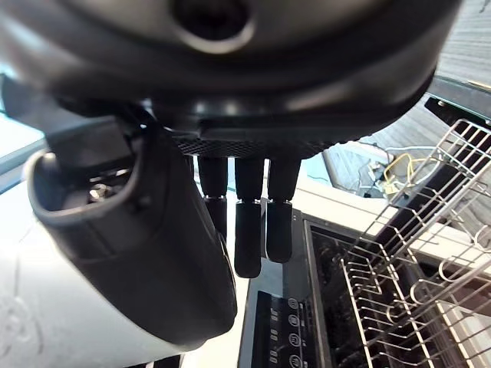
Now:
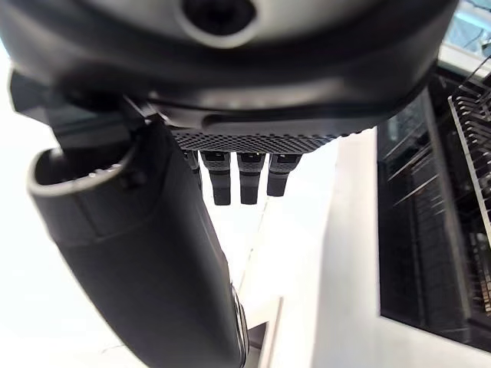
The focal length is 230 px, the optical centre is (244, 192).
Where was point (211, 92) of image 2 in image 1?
moved
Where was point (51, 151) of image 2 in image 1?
on the gripper
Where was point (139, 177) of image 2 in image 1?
on the gripper
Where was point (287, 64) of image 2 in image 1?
on the gripper
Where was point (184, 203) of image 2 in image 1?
on the gripper
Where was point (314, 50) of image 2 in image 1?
on the gripper
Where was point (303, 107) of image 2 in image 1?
on the gripper
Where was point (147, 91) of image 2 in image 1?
on the gripper
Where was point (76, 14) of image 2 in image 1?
on the gripper
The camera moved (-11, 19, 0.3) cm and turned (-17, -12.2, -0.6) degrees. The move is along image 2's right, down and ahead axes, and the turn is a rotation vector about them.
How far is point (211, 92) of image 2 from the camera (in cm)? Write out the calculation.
Same point in image 1: it moved, so can't triangulate
Depth ≈ 4.8 cm
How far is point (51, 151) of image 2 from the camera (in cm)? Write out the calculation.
Same point in image 1: it moves with the camera, so can't triangulate
Depth ≈ 5.1 cm
